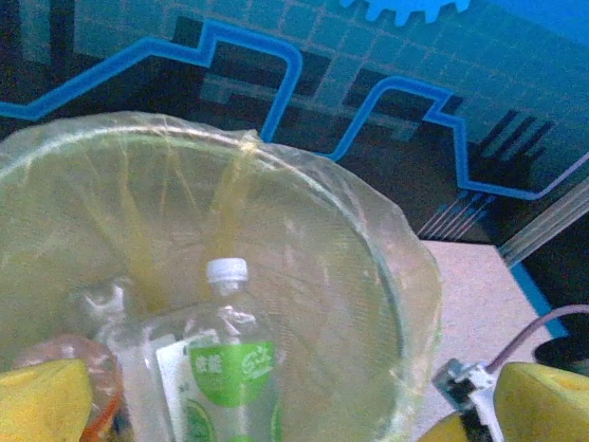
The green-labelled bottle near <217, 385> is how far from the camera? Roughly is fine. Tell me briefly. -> Around 28 cm.
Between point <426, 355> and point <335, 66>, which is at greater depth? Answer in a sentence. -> It would be point <335, 66>.
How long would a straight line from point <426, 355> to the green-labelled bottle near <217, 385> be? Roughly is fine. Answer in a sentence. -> I get 14 cm.
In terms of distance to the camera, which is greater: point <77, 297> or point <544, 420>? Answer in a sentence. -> My answer is point <77, 297>.
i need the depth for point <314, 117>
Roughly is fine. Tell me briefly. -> Close to 53 cm.
